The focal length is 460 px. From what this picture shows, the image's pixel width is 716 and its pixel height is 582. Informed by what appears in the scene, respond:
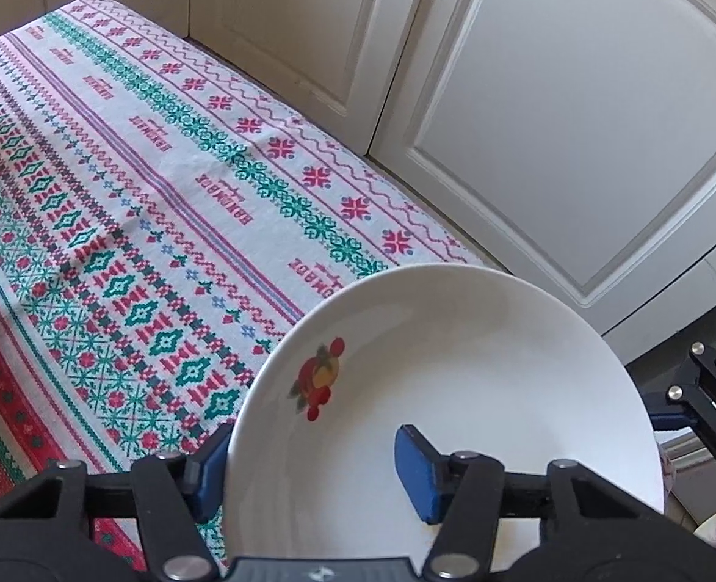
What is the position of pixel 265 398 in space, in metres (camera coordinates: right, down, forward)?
(-0.028, 0.033, 0.134)

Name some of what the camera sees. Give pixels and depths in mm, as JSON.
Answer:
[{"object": "patterned tablecloth", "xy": [131, 209], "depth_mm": 202}]

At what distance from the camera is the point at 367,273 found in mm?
218

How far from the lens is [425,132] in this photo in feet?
2.62

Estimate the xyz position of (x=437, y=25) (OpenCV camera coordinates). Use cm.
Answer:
(13.5, -42.8, 63.9)

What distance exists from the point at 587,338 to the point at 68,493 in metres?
0.19

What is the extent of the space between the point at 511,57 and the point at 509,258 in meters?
0.38

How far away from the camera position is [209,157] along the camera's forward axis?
23.3cm

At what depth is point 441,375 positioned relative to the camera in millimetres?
179

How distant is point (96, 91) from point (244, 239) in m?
0.17

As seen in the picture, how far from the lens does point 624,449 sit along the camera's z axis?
165 millimetres

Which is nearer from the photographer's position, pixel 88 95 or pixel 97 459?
pixel 97 459

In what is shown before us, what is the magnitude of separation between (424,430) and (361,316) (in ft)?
0.17

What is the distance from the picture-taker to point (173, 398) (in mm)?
164

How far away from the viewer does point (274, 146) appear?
249 millimetres

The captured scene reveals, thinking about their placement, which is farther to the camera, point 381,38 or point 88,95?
point 381,38

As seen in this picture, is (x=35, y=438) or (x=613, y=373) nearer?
(x=35, y=438)

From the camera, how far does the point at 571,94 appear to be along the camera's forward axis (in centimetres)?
56.9
